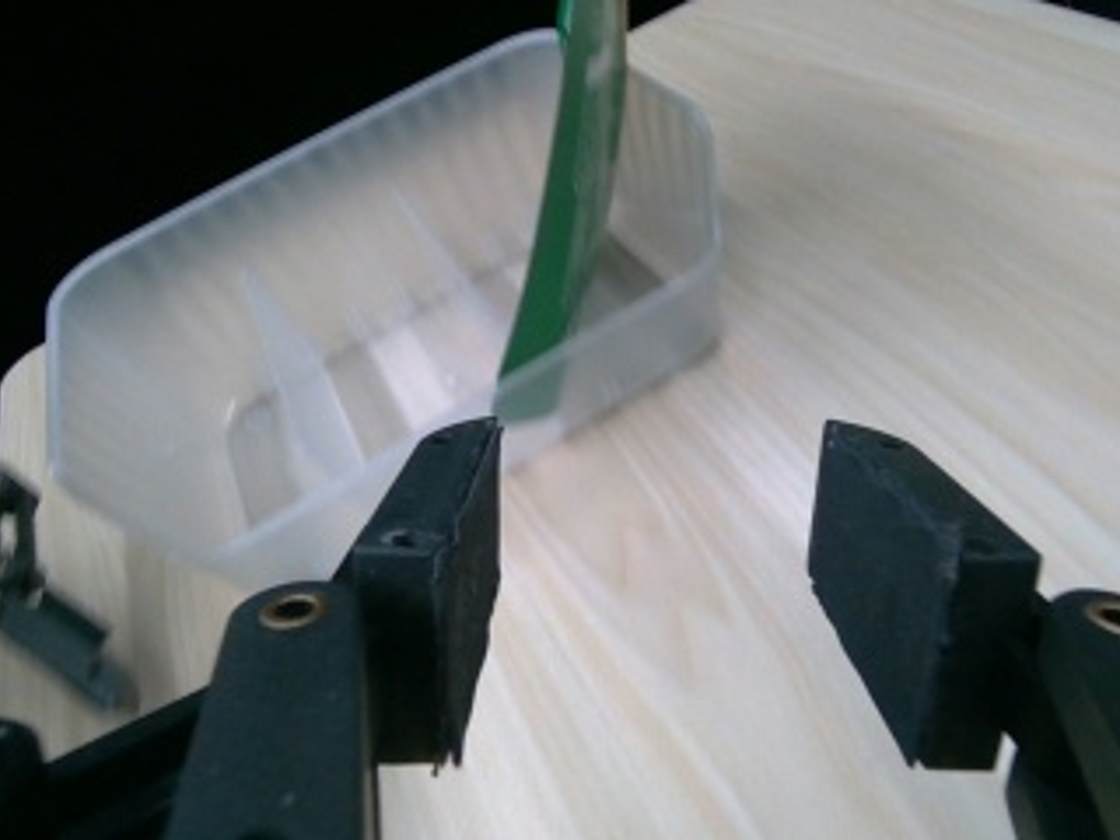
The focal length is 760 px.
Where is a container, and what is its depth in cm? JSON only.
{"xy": [278, 334], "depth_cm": 35.1}
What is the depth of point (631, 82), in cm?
29.9
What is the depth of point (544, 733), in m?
0.234
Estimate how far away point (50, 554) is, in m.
0.342
